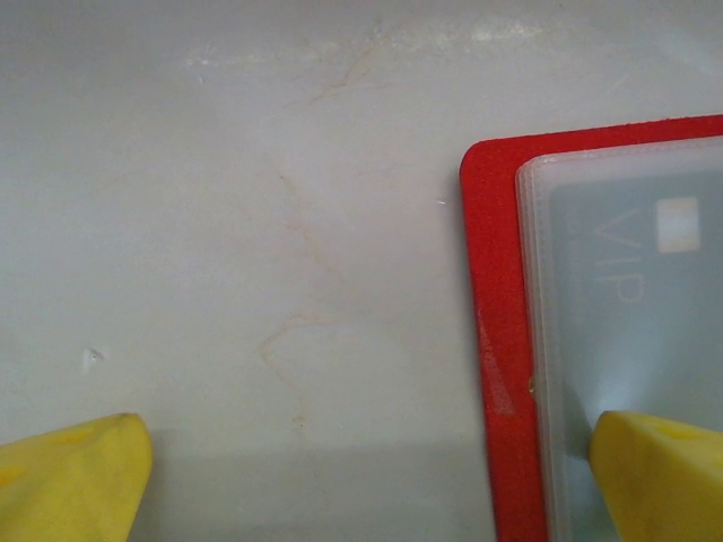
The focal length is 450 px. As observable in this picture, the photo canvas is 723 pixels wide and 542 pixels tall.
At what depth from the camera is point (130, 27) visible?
0.103m

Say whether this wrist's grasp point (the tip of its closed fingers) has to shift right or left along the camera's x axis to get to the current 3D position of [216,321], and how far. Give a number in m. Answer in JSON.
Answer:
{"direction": "left", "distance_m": 0.035}

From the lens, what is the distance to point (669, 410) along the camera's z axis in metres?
0.096

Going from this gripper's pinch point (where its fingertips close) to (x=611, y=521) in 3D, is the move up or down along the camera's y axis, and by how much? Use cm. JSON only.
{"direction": "down", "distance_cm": 2.0}

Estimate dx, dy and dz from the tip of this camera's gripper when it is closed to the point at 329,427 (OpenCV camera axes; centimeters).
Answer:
(-0.9, 0.1, 0.7)

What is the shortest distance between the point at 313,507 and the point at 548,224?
0.266ft

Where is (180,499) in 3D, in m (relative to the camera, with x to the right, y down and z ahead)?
(-0.042, 0.053, 0.101)

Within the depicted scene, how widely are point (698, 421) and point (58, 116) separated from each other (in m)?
0.161

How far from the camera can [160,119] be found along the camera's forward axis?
4.05 inches

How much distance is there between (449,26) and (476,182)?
0.038 meters

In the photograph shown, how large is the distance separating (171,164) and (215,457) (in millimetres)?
69

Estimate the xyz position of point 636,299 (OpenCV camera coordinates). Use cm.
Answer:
(5.7, 0.6, 9.1)

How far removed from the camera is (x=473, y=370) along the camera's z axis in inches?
3.95

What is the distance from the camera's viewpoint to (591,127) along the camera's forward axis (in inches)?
3.96

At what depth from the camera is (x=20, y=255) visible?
0.103 metres

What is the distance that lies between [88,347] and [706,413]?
14.0 cm

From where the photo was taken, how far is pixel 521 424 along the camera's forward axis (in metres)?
0.096

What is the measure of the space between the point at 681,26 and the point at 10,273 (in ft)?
0.543

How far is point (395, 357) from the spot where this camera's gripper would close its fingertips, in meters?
0.018

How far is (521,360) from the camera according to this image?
0.314 ft

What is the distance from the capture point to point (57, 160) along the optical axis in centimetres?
10.3

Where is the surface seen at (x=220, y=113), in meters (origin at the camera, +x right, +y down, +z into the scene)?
(-0.033, -0.036, 0.103)
